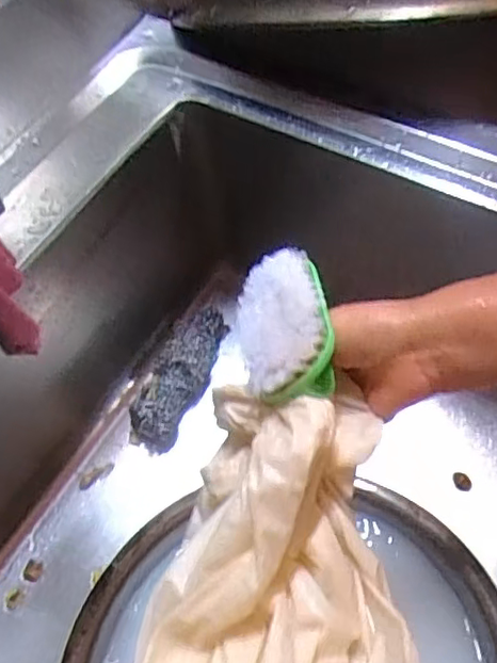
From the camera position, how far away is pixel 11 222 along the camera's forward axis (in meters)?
0.550

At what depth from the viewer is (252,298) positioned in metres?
0.401

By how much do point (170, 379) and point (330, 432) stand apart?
0.400 meters

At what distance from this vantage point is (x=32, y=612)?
0.619 metres

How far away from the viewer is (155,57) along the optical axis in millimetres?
653

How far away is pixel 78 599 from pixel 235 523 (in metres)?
0.386

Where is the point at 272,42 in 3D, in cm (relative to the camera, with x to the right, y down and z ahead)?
(2.2, -24.5, 57.5)

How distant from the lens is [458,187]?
0.525 metres

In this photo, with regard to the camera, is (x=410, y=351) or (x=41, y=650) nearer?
(x=410, y=351)

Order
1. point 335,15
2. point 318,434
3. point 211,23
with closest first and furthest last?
point 318,434 < point 335,15 < point 211,23

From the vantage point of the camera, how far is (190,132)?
0.617 metres

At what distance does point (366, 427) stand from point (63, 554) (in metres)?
0.418

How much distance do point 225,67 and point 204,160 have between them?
8.6 centimetres

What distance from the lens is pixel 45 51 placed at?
64.7 cm

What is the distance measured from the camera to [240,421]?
357 mm

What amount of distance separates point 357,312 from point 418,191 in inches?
9.07

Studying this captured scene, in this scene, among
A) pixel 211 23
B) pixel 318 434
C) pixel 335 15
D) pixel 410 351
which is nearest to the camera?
pixel 318 434

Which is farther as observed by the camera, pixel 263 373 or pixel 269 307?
pixel 269 307

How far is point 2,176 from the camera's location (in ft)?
1.896

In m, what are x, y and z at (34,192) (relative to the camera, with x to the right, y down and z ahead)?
(-0.177, -0.114, 0.570)

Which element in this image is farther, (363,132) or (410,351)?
(363,132)

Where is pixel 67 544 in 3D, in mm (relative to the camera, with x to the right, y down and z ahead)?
(-182, 216, 650)

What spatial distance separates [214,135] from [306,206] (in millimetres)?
108
